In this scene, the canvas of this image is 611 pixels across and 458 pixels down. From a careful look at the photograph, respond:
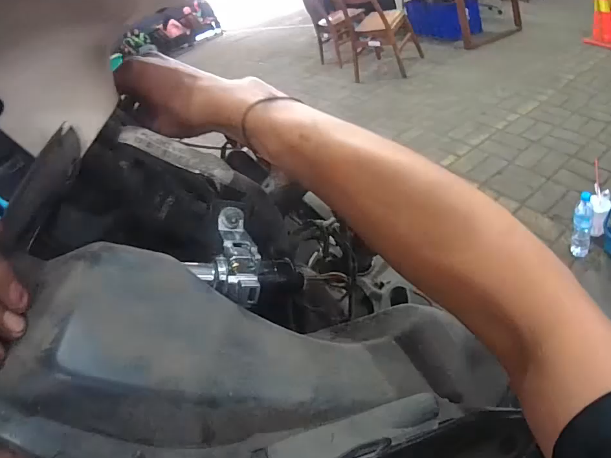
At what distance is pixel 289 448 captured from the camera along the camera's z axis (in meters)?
0.184

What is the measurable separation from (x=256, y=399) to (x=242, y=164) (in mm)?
223

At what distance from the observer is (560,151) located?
4.927 feet

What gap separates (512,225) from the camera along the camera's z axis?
194 millimetres

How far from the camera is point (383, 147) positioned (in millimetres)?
237

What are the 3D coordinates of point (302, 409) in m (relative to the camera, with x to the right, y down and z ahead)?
(-0.001, 0.096, 0.196)

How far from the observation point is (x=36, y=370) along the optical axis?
145 mm

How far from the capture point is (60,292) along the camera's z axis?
17.0 centimetres

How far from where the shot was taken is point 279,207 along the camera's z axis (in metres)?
0.337

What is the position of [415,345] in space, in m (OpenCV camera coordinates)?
(0.075, 0.079, 0.256)

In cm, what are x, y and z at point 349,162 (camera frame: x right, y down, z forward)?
(2.7, -3.9, 23.5)

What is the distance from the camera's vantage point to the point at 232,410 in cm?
18.0

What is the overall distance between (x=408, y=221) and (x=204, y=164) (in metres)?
0.147

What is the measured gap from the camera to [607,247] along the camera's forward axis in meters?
1.000
